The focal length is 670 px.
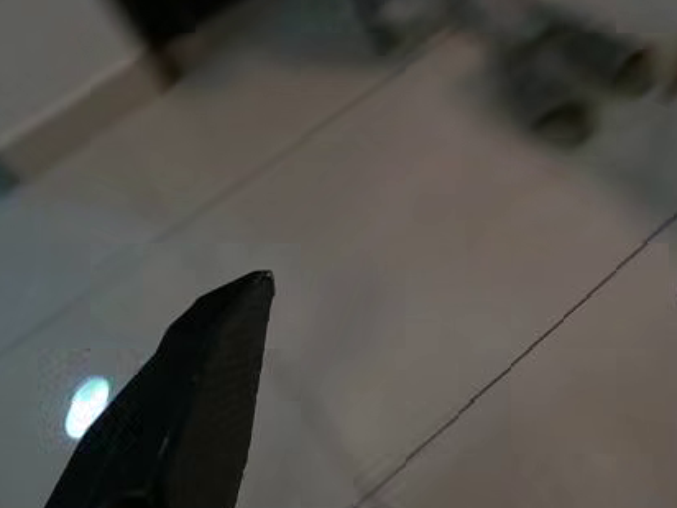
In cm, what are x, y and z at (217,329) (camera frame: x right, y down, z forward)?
(-1.6, 1.0, 9.3)

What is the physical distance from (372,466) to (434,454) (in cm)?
7.5

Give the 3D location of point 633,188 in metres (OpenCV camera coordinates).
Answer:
(0.405, -0.090, 0.879)

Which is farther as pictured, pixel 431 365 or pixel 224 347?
pixel 431 365

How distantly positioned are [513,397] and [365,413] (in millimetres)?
182

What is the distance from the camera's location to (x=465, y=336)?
0.847 metres

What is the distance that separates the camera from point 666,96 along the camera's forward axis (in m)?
0.949

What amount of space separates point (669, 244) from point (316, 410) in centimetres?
49.8

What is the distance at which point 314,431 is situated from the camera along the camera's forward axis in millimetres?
848

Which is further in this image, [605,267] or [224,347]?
[605,267]

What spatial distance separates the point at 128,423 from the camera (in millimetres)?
77

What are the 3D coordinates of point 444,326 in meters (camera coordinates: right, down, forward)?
(0.138, 0.093, 0.861)

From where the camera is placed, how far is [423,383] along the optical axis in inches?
32.88

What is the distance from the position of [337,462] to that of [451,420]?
0.144 meters

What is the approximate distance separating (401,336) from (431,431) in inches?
5.05

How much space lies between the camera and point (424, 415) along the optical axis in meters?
0.816

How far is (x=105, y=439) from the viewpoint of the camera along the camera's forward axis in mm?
76

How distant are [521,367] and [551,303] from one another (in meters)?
0.092

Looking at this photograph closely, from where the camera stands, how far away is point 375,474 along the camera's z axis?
2.624ft

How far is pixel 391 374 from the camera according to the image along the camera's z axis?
85.3cm
